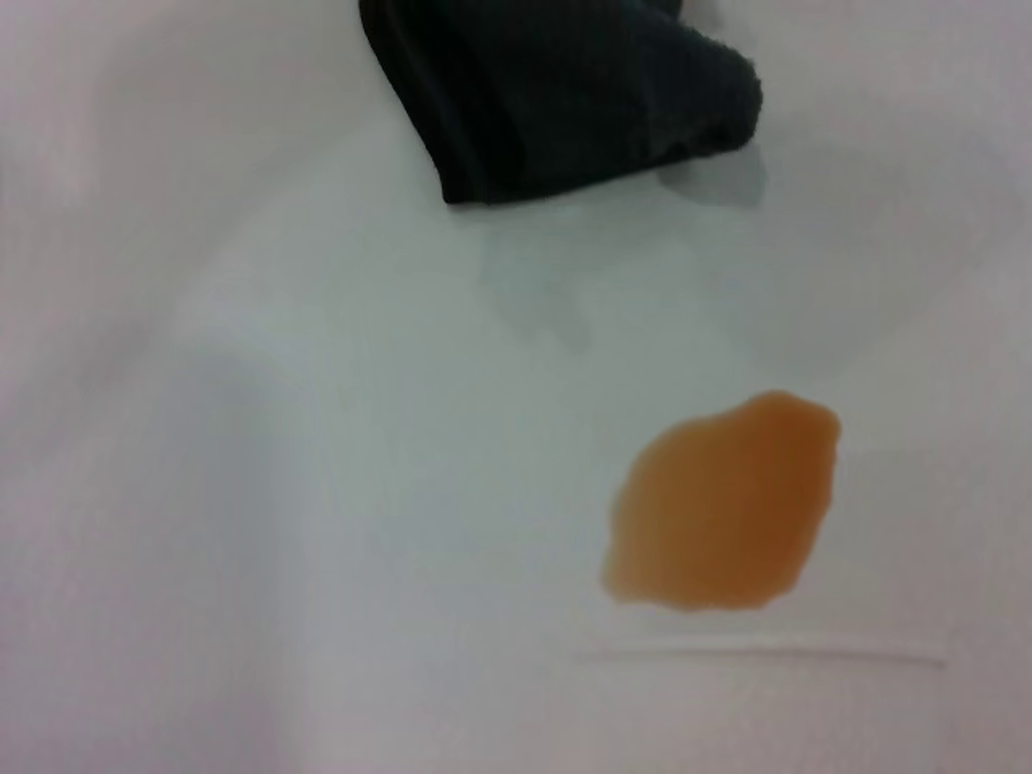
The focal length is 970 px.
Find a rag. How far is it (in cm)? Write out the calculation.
Position in the image: (565, 89)
Edge pixels: (402, 103), (761, 103)
Size in the image = 761 - 402 = 359 px
Physical size: about 10.2 cm
Distance = focal length * physical size / size in the image = 970 * 10.2 / 359 = 27.6 cm
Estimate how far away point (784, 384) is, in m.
0.254
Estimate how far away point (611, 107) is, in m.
0.263
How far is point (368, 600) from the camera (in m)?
0.228
